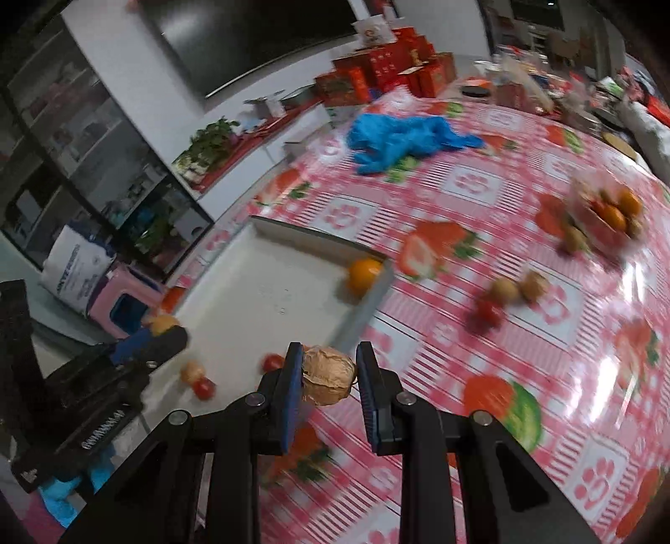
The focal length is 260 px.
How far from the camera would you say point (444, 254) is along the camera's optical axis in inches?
9.26

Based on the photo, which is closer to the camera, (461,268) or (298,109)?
(461,268)

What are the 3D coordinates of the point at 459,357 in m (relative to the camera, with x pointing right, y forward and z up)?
(0.105, 0.180, -0.057)

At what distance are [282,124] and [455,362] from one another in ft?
5.785

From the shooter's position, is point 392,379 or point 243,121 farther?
point 243,121

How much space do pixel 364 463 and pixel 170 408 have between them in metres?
0.236

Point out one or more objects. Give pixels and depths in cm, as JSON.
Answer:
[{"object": "walnut", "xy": [327, 379], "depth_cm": 11.0}]

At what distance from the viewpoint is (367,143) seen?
1.231 feet

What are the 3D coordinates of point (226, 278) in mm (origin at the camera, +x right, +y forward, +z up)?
(-136, 325, 10)

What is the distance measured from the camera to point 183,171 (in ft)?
4.324

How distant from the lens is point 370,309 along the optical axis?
8.39 inches

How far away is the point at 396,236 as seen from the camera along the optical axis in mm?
271

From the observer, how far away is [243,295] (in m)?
0.297

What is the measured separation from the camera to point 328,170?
0.388m

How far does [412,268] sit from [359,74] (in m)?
1.764

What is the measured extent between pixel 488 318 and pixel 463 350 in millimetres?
33

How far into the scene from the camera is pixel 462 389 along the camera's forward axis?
0.544ft

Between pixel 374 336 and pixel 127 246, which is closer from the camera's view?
pixel 374 336
